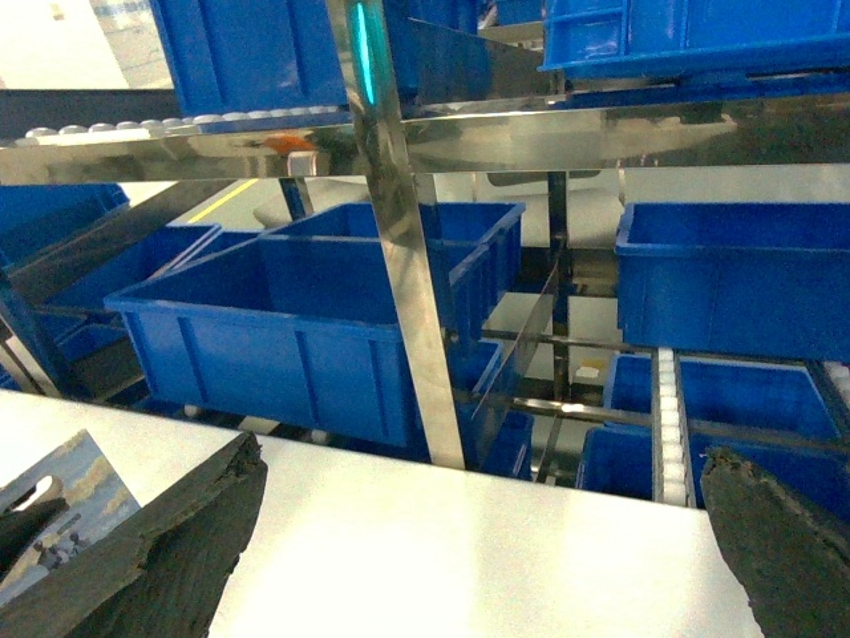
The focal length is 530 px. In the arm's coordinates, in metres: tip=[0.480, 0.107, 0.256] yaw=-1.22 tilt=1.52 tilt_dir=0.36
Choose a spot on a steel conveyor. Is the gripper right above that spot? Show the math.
Steel conveyor: pixel (397, 265)
Where the gripper would land: below the picture
Error right in the picture ~ -0.061 m
Error up in the picture ~ 0.300 m
Picture right, in the arm's axes = (cos(yaw), sin(yaw)) = (cos(-1.22), sin(-1.22)) = (0.344, -0.939)
Picture up, in the arm's axes = (-sin(yaw), cos(yaw)) = (0.939, 0.344)
Move = error right * picture right + error up * picture up = -0.061 * (0.344, -0.939) + 0.300 * (0.939, 0.344) = (0.261, 0.160) m
New position = tip + move = (0.480, 0.107) + (0.261, 0.160) = (0.741, 0.267) m
Distance to move = sqrt(0.261**2 + 0.160**2) = 0.306 m
Lined up (within 0.02 m)? 0.306 >= 0.02, so no
